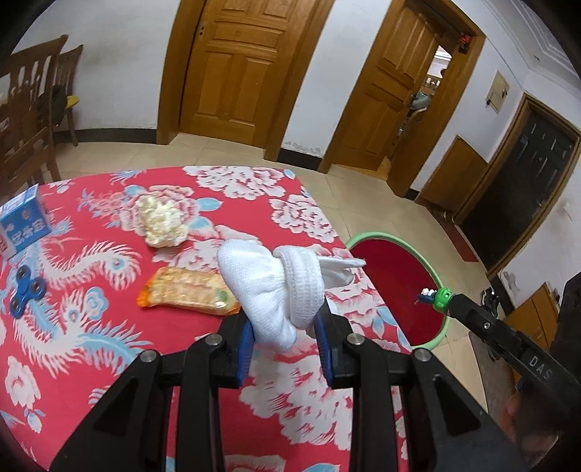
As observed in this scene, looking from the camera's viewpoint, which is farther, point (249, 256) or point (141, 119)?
point (141, 119)

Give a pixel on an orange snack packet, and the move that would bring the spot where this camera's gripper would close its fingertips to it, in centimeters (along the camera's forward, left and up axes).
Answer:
[189,294], offset (5.6, 9.0, -1.5)

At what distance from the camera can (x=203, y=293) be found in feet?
0.630

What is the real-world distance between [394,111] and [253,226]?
222.8cm

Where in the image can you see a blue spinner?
[25, 291]

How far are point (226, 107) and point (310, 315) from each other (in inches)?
74.60

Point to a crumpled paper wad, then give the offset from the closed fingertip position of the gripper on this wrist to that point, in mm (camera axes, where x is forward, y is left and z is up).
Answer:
(162,225), offset (83, 135, 51)

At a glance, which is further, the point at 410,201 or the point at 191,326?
the point at 410,201

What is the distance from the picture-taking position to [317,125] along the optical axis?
4.932 ft

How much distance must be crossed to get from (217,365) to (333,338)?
45mm

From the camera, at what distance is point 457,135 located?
4.993 ft

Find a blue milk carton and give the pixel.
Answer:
(24,225)

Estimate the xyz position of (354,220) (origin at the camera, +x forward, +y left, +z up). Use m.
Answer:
(1.454, -0.444, 0.131)

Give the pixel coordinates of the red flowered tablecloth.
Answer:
[91,327]

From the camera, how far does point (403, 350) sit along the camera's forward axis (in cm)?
22.8

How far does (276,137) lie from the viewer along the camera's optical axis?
1556 millimetres

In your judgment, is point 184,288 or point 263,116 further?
point 263,116

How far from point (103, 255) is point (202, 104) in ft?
5.876

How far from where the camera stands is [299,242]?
0.310m

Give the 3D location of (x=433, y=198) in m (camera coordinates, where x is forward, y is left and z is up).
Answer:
(2.089, -1.625, 0.470)

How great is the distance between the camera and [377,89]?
5.004 feet

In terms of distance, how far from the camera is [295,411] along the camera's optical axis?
0.157m

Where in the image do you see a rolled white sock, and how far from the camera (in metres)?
(276,287), 0.098 metres
